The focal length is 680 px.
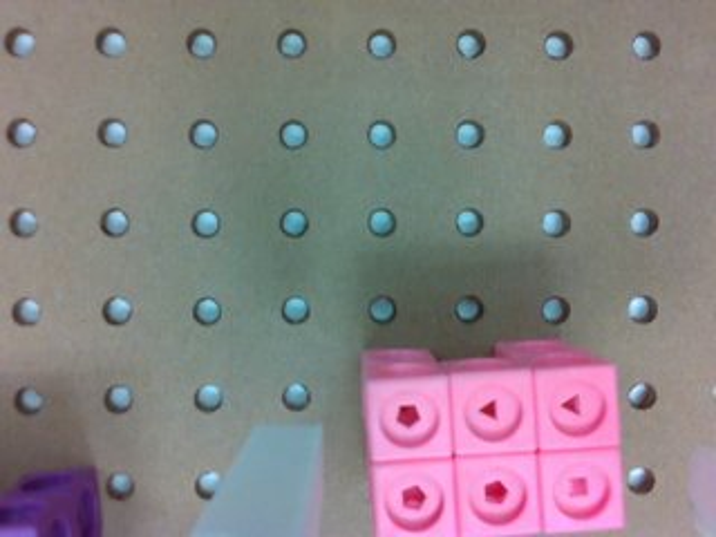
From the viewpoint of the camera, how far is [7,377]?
0.20 m

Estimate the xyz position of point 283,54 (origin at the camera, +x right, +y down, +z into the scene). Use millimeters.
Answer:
(-22, -60, 195)

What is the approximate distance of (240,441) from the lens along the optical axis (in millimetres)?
200

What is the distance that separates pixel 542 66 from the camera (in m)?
0.20

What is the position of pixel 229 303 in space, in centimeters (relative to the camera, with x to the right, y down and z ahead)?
(-3.8, 1.0, 19.7)

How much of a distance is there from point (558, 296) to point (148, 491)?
13.1 cm

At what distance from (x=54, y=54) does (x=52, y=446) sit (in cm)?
11.1

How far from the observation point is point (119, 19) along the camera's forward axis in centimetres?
19.4

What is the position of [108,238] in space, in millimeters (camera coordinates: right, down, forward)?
(-71, -8, 196)

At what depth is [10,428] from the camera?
0.20 meters

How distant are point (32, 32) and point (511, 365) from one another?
0.16 metres

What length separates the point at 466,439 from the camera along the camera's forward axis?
6.30 inches

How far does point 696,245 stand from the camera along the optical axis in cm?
20.1

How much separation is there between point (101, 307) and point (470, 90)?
0.12 metres

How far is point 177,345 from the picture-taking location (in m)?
0.20

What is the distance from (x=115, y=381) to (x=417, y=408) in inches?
3.58

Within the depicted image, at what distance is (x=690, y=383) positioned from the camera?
202 mm

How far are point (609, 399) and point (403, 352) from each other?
57 millimetres
